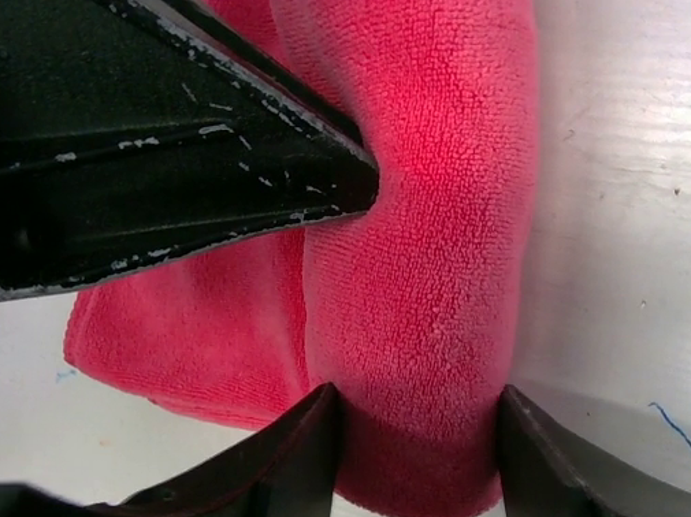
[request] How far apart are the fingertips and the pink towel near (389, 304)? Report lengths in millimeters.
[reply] I'd put it at 34 mm.
